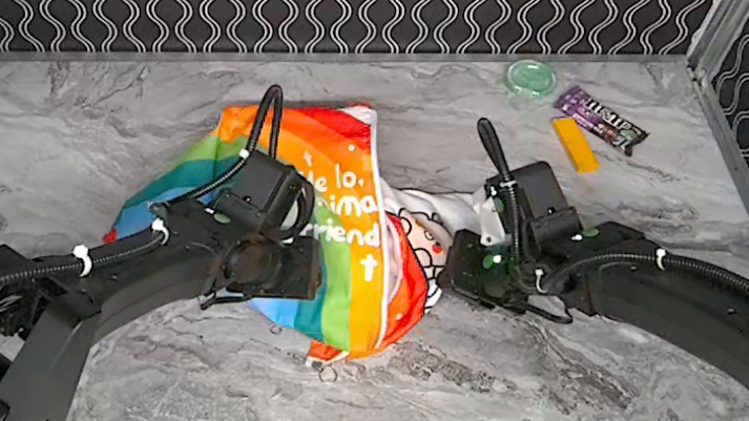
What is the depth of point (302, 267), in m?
0.834
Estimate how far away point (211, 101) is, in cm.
118.0
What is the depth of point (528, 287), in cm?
75.9
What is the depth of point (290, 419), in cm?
87.4
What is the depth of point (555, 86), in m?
1.176
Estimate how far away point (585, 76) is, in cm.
120.5
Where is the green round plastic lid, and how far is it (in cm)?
(528, 76), 118.2 cm
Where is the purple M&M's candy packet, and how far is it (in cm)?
(595, 114), 113.4 cm
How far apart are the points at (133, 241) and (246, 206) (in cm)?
15.7
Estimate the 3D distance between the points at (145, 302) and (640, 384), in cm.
61.8
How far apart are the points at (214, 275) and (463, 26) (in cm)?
71.5
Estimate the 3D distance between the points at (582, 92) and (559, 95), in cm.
3.4
